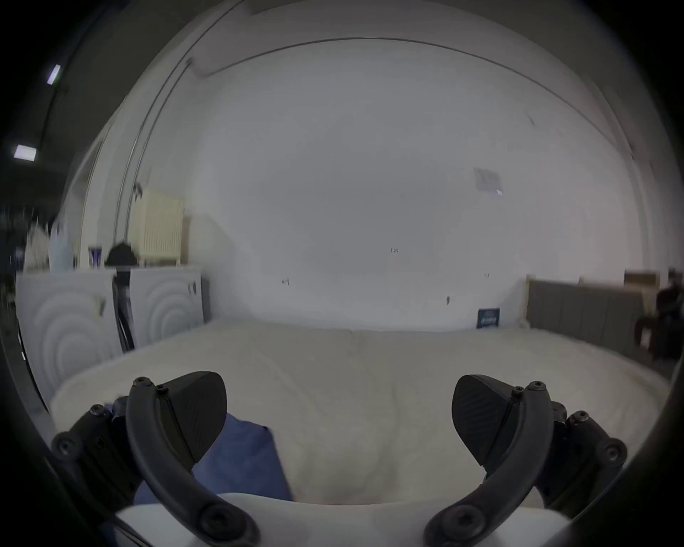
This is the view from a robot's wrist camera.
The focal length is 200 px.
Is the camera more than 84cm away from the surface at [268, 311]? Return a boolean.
True
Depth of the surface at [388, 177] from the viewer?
111.2cm.
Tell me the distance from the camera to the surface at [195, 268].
108.8cm.
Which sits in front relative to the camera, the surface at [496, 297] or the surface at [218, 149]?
The surface at [496, 297].
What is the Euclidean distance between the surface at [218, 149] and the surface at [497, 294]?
232.2cm.
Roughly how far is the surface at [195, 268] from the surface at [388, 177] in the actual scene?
134.3cm.
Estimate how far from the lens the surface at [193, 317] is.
106.2cm.
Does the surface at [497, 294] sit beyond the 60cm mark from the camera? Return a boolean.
True
